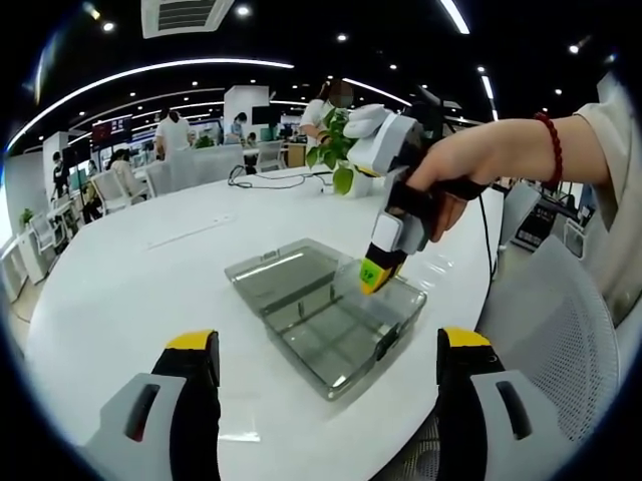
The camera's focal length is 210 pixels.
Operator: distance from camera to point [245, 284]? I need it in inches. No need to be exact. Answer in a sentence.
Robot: Seen from the camera, point [245, 284] lies at a depth of 11 in.
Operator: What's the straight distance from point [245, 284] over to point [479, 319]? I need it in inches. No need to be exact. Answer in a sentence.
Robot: Point [245, 284] and point [479, 319] are 14 in apart.
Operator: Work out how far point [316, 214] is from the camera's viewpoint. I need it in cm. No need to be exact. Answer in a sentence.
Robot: The z-distance from the camera to point [316, 214] is 58 cm.
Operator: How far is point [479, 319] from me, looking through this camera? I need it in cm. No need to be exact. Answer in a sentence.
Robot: The distance from the camera to point [479, 319] is 25 cm.
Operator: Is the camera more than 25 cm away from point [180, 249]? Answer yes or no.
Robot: yes
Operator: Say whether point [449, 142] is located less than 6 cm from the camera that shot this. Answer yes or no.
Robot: no
